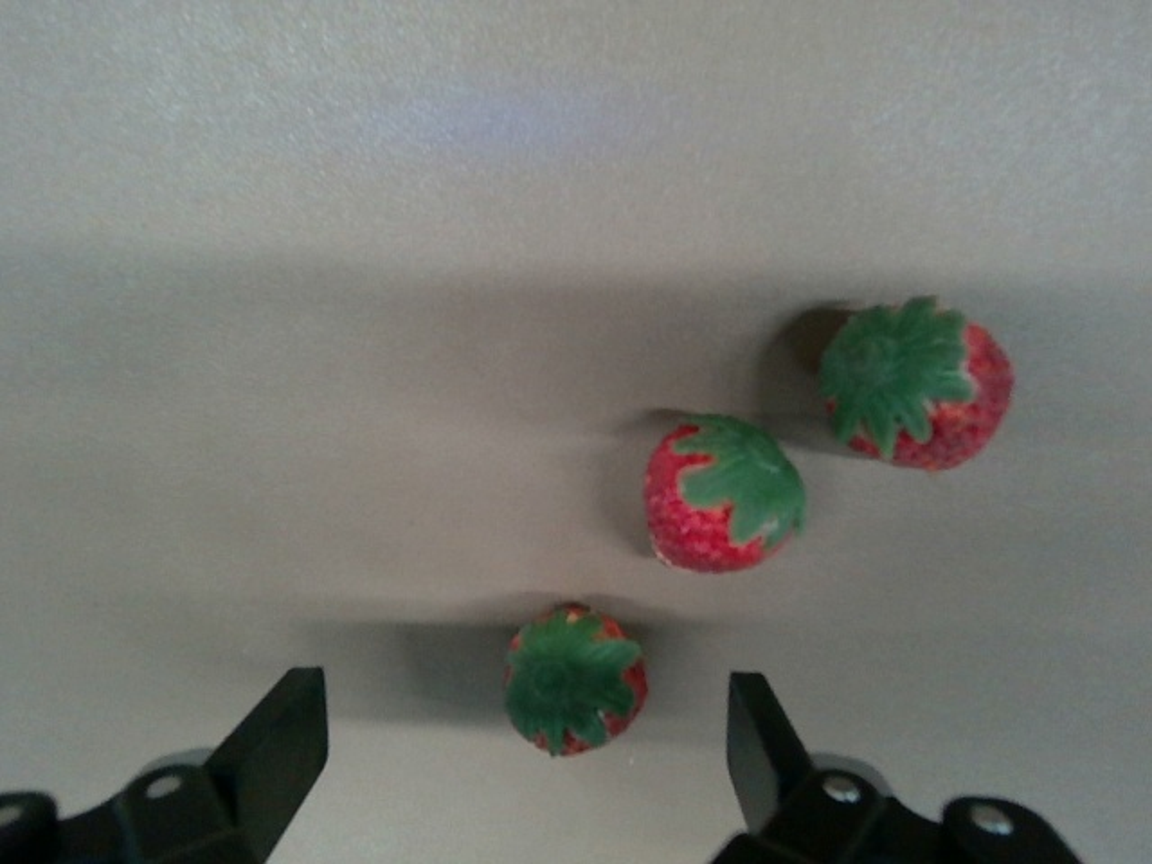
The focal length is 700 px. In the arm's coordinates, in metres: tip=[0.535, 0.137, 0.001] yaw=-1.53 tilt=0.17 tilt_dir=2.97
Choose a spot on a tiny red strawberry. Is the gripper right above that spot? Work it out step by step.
Tiny red strawberry: pixel (573, 670)
Where the gripper would land: (534, 688)
Offset right in the picture: about 0.010 m
Offset up in the picture: about 0.017 m
Picture right, in the arm's axes = (cos(yaw), sin(yaw)) = (cos(-1.53), sin(-1.53)) = (0.041, -0.999)
Picture up, in the arm's axes = (-sin(yaw), cos(yaw)) = (0.999, 0.041)
Move = offset right * picture right + offset up * picture up = 0.010 * (0.041, -0.999) + 0.017 * (0.999, 0.041) = (0.017, -0.009) m
New position = tip + move = (0.535, 0.137) + (0.017, -0.009) = (0.552, 0.128) m
Length of the move = sqrt(0.017^2 + (-0.009)^2) = 0.019 m
Lined up (within 0.02 m)? 0.019 < 0.02, so yes
